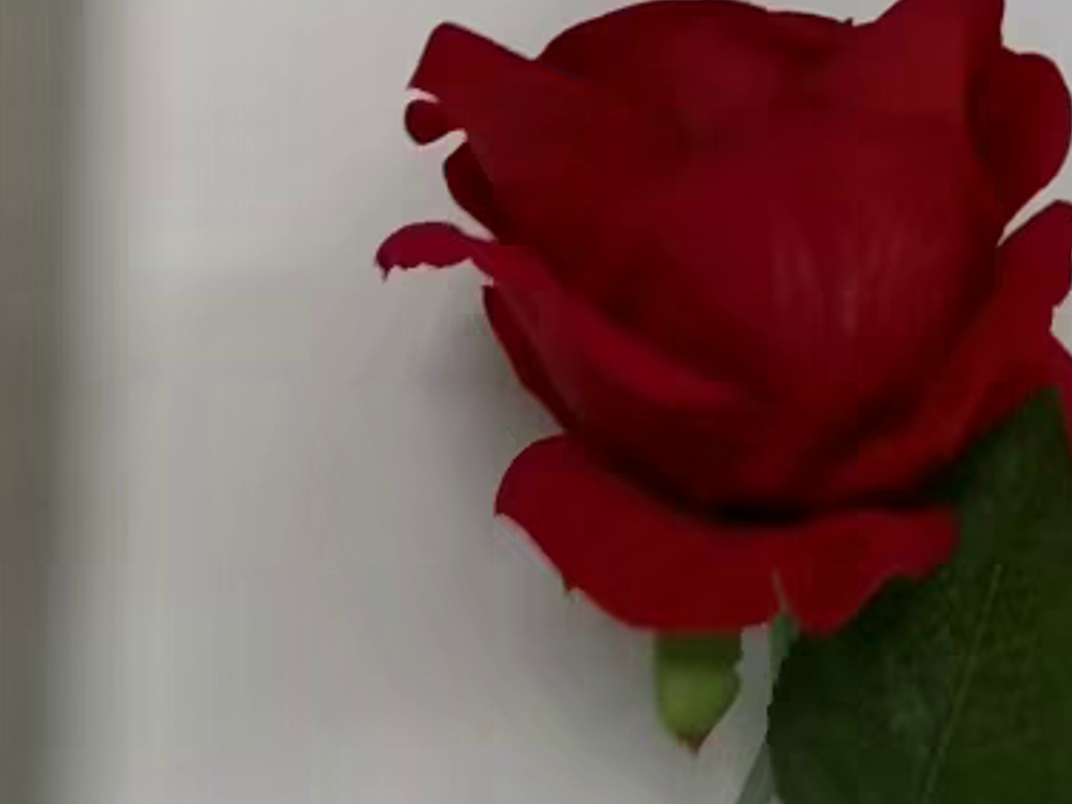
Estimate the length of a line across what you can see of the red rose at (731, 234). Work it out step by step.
Actual span ≈ 6.8 cm
Opposite edges: (703, 1), (777, 609)
Apparent span = √((777 − 703)² + (609 − 1)²) = 612 px
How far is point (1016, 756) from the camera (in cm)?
11.7
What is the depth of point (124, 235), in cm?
17.1
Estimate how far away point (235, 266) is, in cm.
17.3
